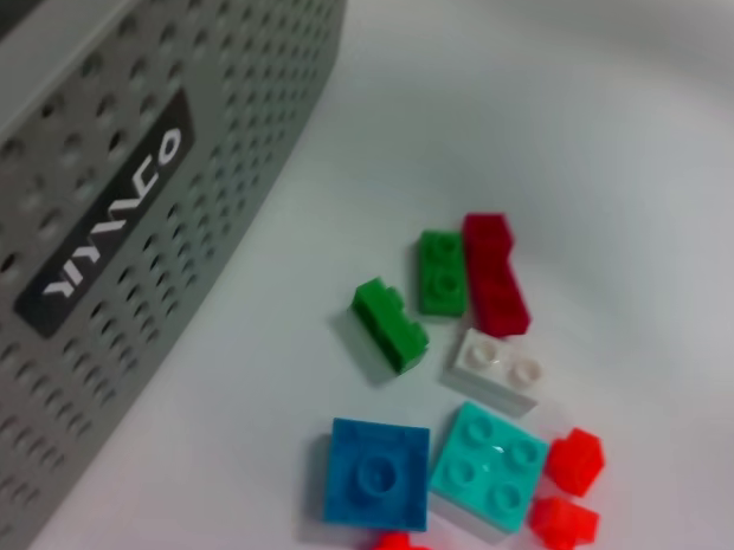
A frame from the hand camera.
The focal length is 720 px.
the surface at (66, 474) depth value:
7.6 inches
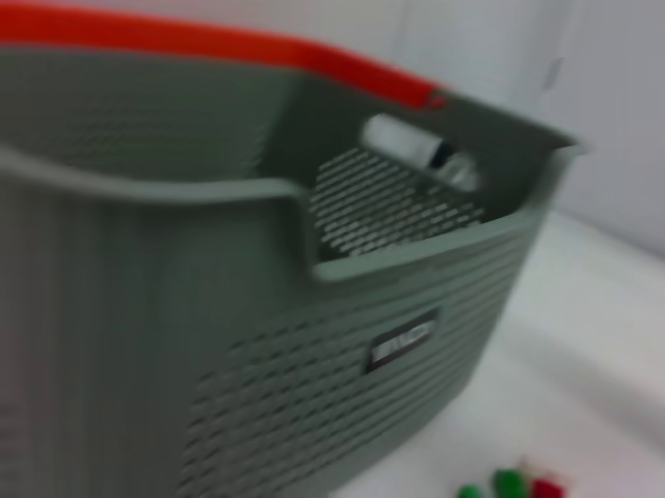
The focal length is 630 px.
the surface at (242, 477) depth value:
10.5 inches
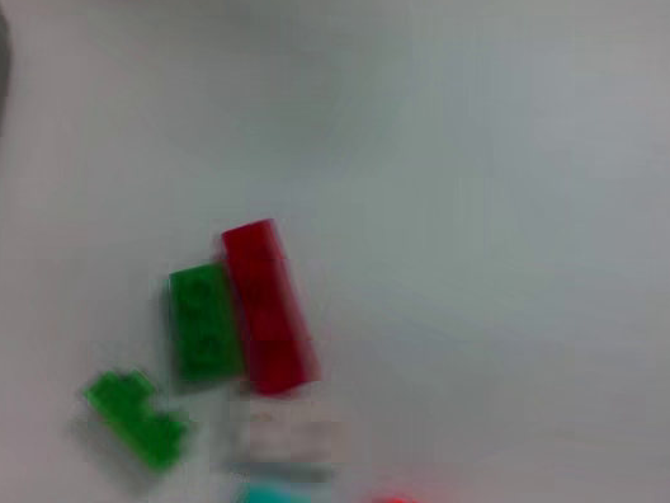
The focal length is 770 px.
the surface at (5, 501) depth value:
8.2 inches
